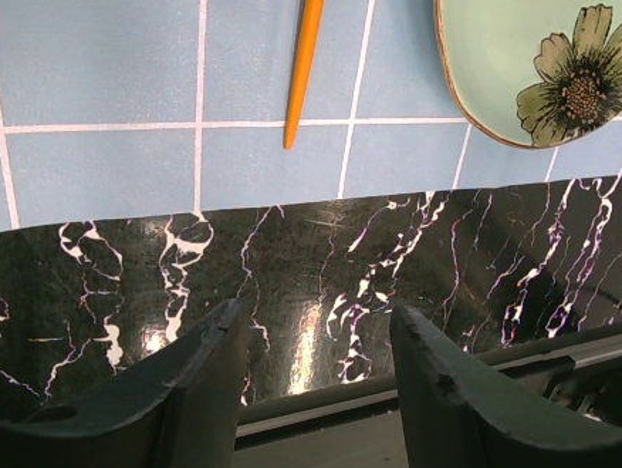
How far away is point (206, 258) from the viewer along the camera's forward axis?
11.98 inches

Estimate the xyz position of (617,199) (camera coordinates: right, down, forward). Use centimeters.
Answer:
(24.7, -2.8, 43.8)

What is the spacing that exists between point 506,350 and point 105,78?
39.7cm

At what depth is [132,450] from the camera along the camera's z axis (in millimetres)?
63

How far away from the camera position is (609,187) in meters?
0.42

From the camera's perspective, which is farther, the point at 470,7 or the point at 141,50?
the point at 470,7

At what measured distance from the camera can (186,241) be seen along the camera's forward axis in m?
0.29

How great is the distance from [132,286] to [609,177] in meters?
0.35

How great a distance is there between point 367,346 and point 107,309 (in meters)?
0.19

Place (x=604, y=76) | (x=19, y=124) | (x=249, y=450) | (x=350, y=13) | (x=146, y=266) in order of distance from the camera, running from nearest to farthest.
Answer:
(x=19, y=124), (x=350, y=13), (x=146, y=266), (x=604, y=76), (x=249, y=450)

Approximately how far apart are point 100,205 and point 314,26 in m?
0.13

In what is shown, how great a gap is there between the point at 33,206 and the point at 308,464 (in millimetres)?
296

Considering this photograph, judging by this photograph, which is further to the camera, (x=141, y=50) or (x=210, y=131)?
(x=210, y=131)

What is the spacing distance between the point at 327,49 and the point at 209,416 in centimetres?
21.1

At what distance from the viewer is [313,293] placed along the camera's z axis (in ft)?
1.15

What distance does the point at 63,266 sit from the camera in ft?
0.89

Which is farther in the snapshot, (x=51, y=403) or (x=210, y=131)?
(x=51, y=403)

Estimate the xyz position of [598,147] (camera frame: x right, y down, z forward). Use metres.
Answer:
(0.208, -0.063, 0.394)

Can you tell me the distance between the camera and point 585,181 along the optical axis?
40.9 centimetres

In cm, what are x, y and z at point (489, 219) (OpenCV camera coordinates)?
(12.5, -1.0, 38.5)

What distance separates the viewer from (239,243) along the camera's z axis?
30.8cm

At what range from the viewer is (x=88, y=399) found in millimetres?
81

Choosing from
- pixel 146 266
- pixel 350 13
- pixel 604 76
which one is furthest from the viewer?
pixel 604 76
